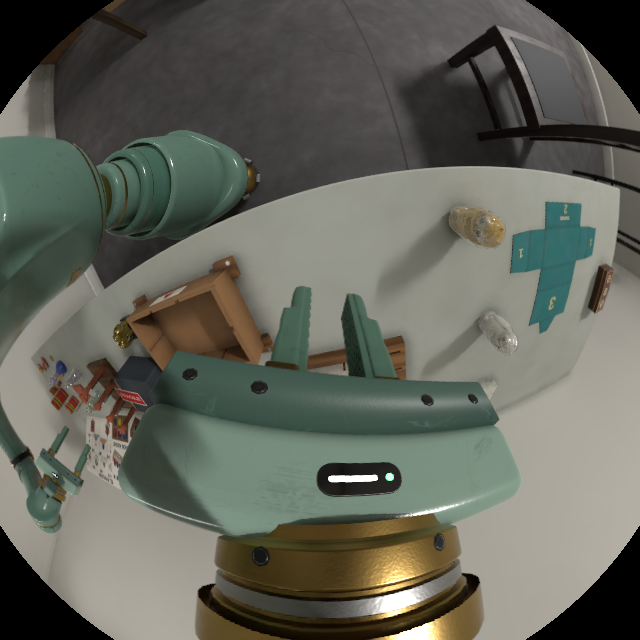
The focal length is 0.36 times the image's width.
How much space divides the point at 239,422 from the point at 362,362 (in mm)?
58

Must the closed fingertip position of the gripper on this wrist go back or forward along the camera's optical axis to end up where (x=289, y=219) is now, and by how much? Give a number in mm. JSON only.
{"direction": "forward", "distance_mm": 109}

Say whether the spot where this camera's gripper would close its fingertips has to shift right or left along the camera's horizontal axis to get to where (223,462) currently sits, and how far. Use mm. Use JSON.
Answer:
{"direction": "left", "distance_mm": 25}

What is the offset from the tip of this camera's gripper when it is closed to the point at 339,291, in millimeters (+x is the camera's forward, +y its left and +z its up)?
(163, -23, 28)

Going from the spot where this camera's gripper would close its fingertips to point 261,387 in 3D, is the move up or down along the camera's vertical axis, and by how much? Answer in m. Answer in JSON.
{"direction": "down", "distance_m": 0.029}

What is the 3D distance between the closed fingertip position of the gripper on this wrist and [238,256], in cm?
19.1

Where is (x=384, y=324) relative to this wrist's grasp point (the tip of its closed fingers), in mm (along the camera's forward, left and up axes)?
(193, -95, -18)

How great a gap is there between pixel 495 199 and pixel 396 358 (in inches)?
11.65

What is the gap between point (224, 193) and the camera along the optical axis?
2.268 ft

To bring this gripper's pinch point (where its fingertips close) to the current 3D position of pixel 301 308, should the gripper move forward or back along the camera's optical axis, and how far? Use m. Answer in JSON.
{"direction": "back", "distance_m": 0.032}

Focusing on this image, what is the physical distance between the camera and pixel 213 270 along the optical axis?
297 mm

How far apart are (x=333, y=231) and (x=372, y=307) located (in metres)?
0.124

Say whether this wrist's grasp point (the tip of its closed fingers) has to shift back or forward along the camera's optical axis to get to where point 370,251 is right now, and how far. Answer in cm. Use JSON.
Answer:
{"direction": "forward", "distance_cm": 13.0}

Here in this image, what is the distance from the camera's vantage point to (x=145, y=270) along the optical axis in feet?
0.956

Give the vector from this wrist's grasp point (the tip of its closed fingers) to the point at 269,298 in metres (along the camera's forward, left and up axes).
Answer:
(0.170, 0.077, 0.020)

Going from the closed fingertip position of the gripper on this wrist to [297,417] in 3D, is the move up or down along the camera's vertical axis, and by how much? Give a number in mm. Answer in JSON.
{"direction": "down", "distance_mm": 35}

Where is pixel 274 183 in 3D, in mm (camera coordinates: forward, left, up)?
(896, 205, 616)

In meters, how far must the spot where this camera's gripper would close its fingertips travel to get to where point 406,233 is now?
0.186

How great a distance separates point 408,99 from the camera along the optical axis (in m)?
0.638

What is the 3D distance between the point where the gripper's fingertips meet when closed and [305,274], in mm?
159
